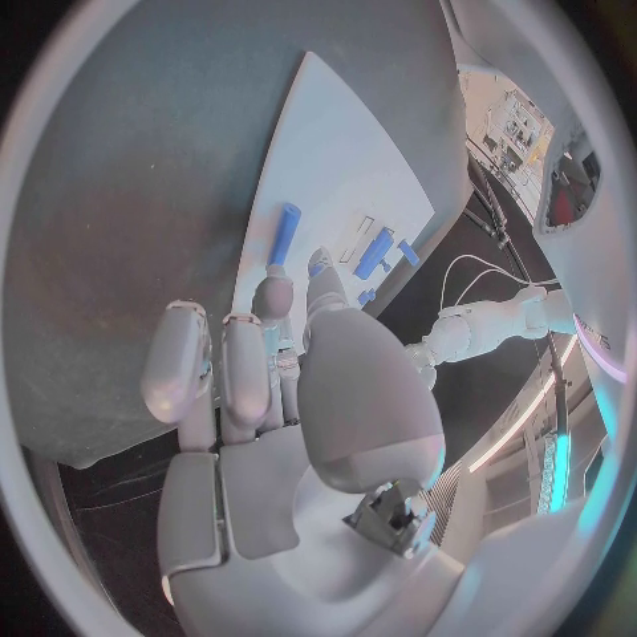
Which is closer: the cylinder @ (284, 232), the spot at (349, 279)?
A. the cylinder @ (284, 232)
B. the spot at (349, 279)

A

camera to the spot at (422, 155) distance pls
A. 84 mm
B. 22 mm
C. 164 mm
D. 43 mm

C

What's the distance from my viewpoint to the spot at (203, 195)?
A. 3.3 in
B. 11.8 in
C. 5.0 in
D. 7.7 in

A

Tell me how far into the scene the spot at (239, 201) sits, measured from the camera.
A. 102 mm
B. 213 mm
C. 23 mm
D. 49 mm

A

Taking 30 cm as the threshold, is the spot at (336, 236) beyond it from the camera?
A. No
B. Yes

A

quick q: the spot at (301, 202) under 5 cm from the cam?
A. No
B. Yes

A

